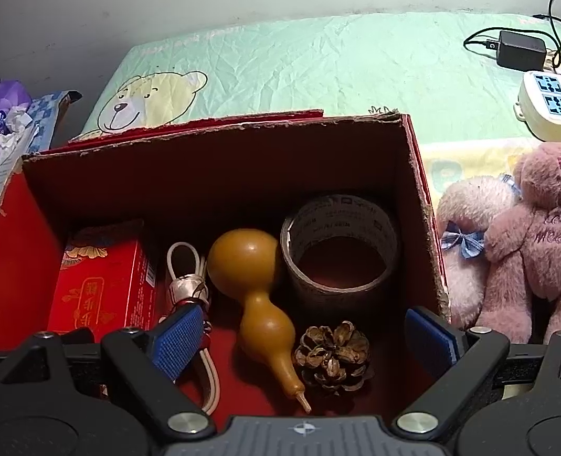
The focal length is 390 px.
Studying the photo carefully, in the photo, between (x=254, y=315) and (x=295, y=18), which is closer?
(x=254, y=315)

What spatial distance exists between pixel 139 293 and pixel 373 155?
202 millimetres

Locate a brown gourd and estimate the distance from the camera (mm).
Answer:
[255,287], 273 mm

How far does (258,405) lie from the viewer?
26.1cm

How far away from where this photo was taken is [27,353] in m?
0.07

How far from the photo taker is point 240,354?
283mm

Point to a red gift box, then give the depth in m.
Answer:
(102,287), 0.285 m

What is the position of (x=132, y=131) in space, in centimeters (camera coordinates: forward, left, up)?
(24.9, 10.2, 6.4)

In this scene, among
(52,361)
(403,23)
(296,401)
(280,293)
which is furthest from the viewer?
(403,23)

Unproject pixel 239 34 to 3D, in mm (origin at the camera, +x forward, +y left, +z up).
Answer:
(542, 66, 292)

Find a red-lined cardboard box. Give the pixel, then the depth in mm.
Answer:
[222, 167], 264 mm

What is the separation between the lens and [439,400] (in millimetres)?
62

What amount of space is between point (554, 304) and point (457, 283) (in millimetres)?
70

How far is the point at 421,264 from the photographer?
0.632ft

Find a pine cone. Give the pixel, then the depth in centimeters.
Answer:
[331,357], 24.0 centimeters

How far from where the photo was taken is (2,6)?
1.604 ft

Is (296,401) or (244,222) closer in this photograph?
(296,401)

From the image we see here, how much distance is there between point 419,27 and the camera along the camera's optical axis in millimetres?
492

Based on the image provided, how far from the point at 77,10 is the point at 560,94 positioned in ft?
2.36

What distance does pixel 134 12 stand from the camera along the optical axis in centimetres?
53.8

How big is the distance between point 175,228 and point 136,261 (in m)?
0.05

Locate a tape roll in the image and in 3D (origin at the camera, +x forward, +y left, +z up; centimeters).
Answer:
[339, 252], at (31.9, -4.9, -2.0)
